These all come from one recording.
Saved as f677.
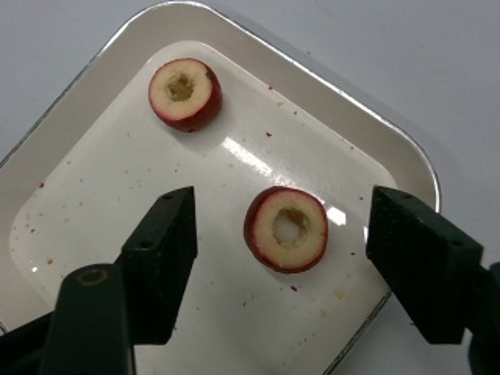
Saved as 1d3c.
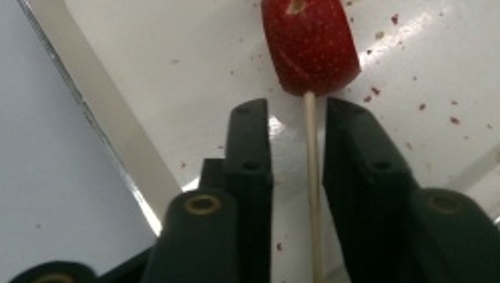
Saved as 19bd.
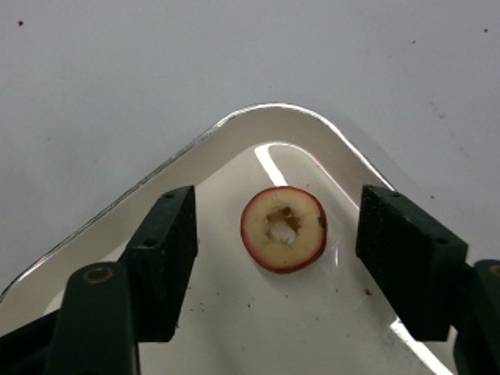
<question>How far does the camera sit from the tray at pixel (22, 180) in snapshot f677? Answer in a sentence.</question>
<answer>Along the camera's viewing axis, the tray at pixel (22, 180) in snapshot f677 is 6.0 in out.</answer>
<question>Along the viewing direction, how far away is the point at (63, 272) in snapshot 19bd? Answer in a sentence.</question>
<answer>The distance between the lens and the point at (63, 272) in snapshot 19bd is 5.2 in.</answer>
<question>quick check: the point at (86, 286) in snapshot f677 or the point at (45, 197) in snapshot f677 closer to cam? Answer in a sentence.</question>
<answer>Of the point at (86, 286) in snapshot f677 and the point at (45, 197) in snapshot f677, nearest the camera position is the point at (86, 286) in snapshot f677.</answer>
